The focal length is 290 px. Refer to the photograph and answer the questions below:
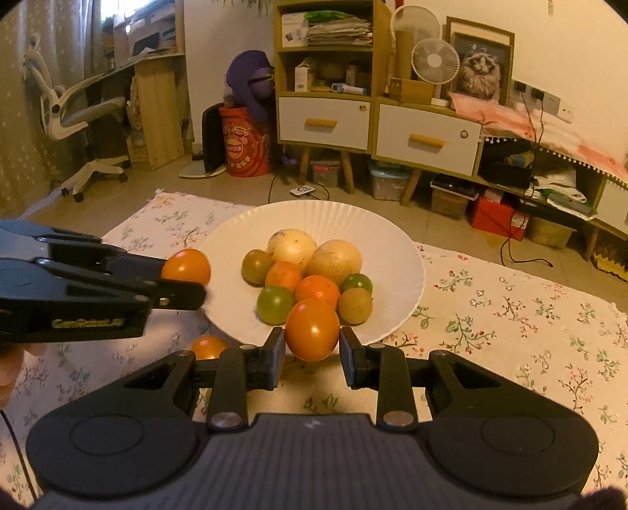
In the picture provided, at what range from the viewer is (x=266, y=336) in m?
0.205

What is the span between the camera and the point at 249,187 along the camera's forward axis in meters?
1.242

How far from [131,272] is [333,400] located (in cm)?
16.6

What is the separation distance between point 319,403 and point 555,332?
25.7 cm

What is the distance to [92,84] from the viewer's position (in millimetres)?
1286

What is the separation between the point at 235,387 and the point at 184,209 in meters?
0.407

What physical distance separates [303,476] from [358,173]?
1230mm

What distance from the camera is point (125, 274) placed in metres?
0.167

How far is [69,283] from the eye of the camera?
89 mm

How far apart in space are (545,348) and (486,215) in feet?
2.904

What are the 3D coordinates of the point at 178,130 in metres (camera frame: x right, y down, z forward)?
(-0.860, -0.881, 1.594)

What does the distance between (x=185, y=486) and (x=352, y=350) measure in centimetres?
8.6

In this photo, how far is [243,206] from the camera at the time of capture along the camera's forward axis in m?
0.414

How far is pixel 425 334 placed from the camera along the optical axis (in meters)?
0.235

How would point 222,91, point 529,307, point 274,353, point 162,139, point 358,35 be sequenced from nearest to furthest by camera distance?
point 274,353 < point 529,307 < point 358,35 < point 222,91 < point 162,139

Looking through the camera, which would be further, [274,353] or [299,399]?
[299,399]

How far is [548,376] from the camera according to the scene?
0.613 ft

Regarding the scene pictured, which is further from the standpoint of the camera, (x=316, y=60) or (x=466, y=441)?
(x=316, y=60)

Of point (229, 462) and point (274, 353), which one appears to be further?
point (274, 353)

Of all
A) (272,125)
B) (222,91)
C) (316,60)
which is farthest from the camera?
(222,91)

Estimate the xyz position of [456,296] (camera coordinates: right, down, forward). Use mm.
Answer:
(149, 31, 273)

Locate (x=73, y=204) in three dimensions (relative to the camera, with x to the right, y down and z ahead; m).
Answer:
(-1.415, -0.368, 1.271)

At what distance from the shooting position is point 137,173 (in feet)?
5.006
